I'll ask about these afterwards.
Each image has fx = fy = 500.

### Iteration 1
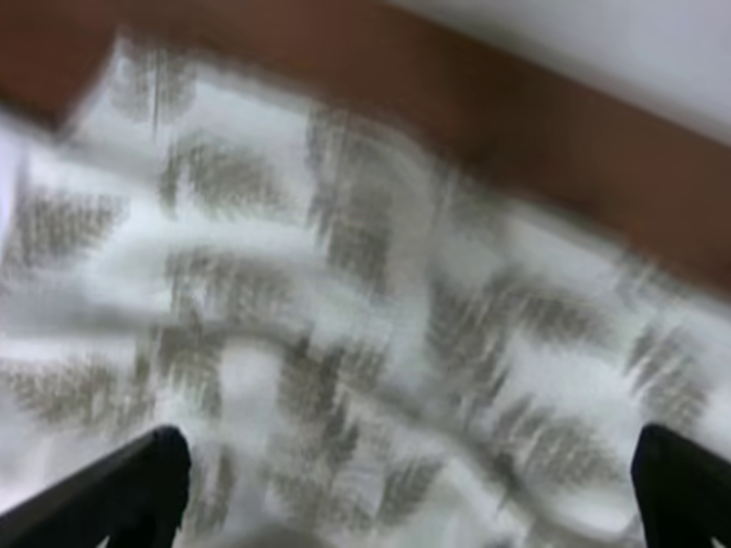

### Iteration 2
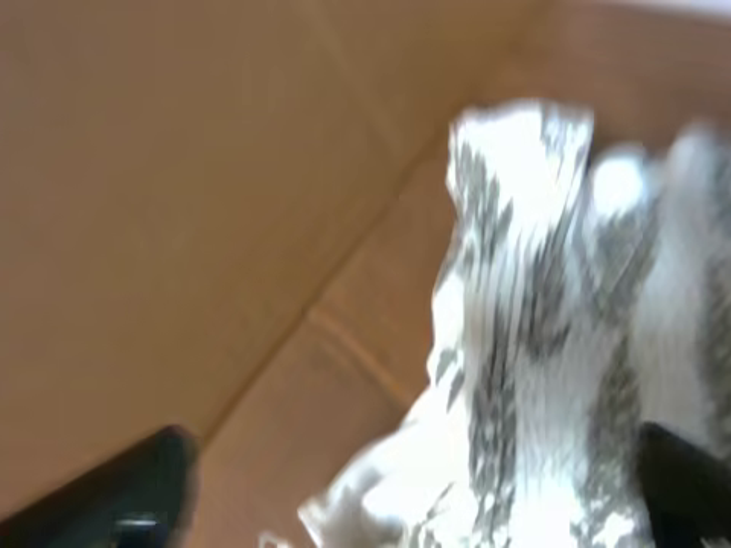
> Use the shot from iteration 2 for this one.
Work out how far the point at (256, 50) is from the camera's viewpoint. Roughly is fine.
about 0.26 m
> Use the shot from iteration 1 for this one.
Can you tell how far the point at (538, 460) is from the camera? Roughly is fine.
about 0.29 m
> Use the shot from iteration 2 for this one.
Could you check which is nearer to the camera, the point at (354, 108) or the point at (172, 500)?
the point at (172, 500)
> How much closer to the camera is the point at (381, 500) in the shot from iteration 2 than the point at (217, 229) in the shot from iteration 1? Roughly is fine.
0.05 m
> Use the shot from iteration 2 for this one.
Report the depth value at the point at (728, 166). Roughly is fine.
about 0.25 m
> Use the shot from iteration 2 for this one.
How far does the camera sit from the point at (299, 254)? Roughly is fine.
about 0.35 m
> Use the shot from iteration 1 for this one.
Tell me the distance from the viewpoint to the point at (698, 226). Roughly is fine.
about 0.33 m
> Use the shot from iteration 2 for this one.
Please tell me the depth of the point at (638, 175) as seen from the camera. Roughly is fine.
about 0.27 m
